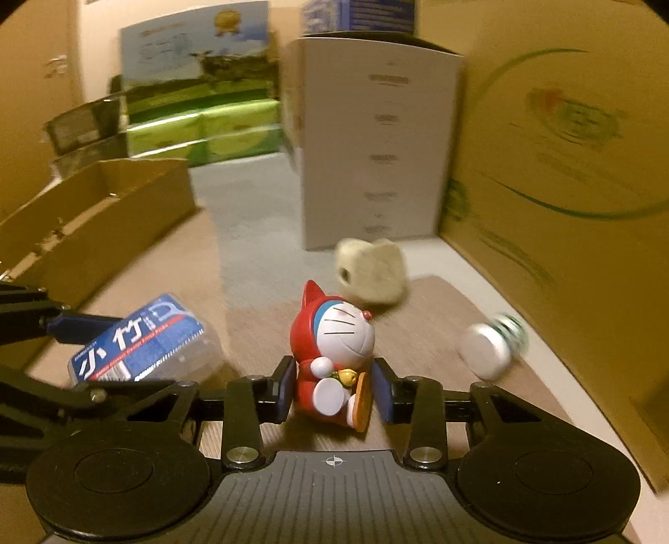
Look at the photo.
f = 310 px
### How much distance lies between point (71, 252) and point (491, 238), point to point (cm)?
34.7

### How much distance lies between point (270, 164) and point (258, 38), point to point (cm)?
24.4

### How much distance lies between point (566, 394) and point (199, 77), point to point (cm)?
63.3

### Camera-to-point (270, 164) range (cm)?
45.2

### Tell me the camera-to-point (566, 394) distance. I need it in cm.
15.6

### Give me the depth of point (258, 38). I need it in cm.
39.6

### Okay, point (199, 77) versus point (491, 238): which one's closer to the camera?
point (491, 238)

